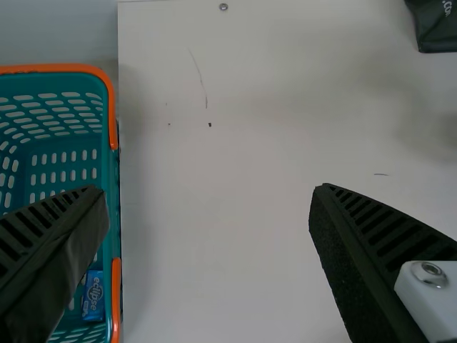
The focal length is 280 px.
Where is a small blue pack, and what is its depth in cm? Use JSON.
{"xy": [93, 297], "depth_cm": 44.0}
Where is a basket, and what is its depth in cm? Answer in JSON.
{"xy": [111, 171], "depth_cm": 32.4}
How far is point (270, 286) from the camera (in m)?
0.349
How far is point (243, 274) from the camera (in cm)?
35.1
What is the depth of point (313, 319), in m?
0.342
